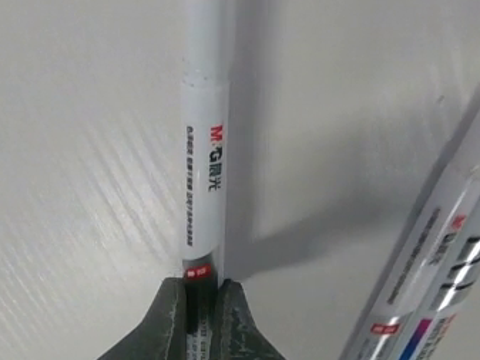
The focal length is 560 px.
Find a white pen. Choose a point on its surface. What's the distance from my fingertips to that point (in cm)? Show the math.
Where the fingertips would meet: pixel (236, 294), depth ≈ 14.9 cm
White pen: pixel (456, 191), depth ≈ 12.8 cm
Forward = object depth − fingertip depth = 12.8 − 14.9 = -2.1 cm
Right of the fingertips ≈ 5.1 cm
Down from the fingertips ≈ -2.6 cm
Total distance = √(forward² + right² + down²) = √((-2.1)² + 5.1² + (-2.6)²) = 6.1 cm
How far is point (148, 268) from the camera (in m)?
0.156
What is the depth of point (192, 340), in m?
0.144
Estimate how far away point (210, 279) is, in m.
0.135
